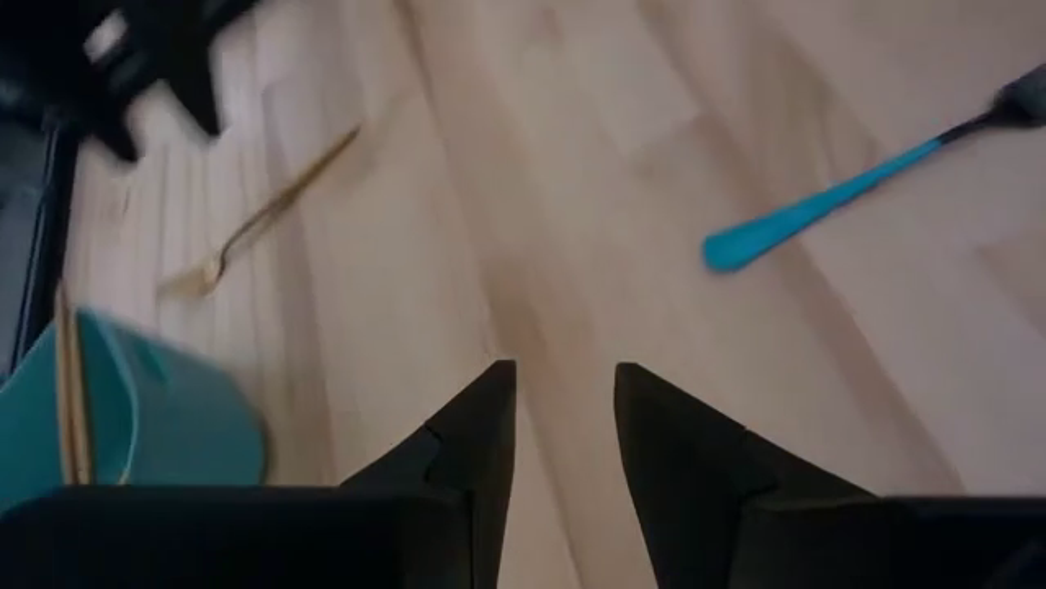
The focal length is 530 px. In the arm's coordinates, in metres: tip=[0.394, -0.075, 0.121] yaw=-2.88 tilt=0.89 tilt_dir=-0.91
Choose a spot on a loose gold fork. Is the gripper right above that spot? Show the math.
Loose gold fork: at (262, 221)
Going straight down, the gripper lands at: (685, 468)
Gap right in the picture ≈ -0.268 m
Gap up in the picture ≈ 0.182 m
Picture right, in the arm's axes = (cos(yaw), sin(yaw)) = (cos(-2.88), sin(-2.88)) = (-0.966, -0.259)
Picture up, in the arm's axes = (-sin(yaw), cos(yaw)) = (0.259, -0.966)
Move = gap right × picture right + gap up × picture up = -0.268 × (-0.966, -0.259) + 0.182 × (0.259, -0.966) = (0.306, -0.106) m
Target = tip + move = (0.394, -0.075) + (0.306, -0.106) = (0.700, -0.181) m
Length of the move = √(0.306² + (-0.106)²) = 0.324 m
Lined up (within 0.02 m)? 0.324 ≥ 0.02, so no
